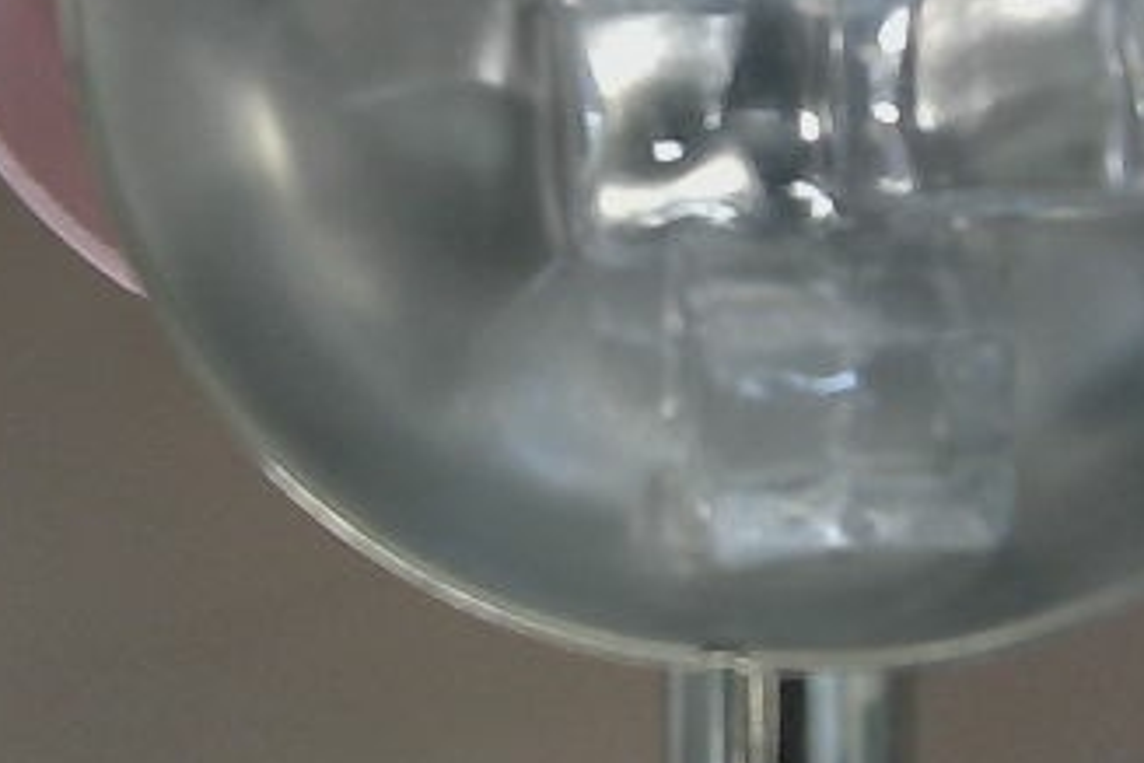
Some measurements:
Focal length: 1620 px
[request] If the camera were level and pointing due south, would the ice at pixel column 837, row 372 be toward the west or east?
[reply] west
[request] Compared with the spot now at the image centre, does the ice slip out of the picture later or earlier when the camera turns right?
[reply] later
